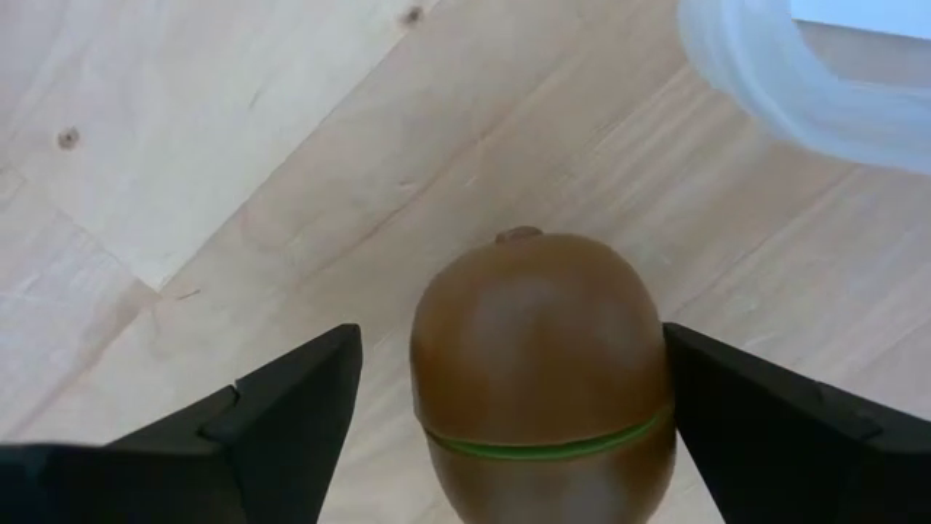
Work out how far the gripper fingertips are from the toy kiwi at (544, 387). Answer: 2.9 cm
